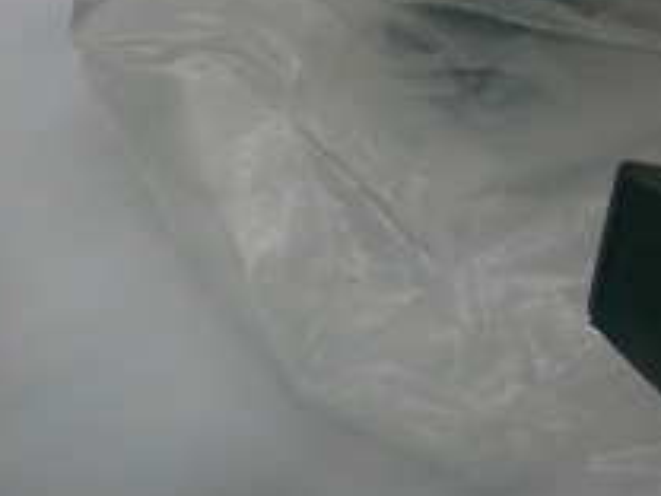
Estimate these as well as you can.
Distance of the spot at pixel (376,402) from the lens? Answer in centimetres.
14.0 cm
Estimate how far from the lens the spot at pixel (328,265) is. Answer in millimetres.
145 mm
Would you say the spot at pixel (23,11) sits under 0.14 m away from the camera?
No
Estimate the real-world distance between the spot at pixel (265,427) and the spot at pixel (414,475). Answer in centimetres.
3.0 cm
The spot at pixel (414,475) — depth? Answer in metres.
0.137 m
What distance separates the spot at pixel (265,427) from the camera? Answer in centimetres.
14.1 cm
